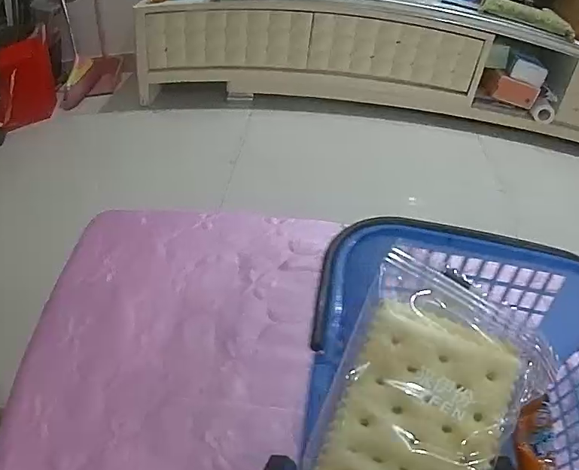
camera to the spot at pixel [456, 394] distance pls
10.3 cm
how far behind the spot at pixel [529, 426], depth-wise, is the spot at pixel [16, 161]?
109.4 cm
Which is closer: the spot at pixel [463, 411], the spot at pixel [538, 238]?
the spot at pixel [463, 411]
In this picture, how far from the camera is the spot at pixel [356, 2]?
123.8 cm
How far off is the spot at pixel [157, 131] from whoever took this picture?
137.8 cm
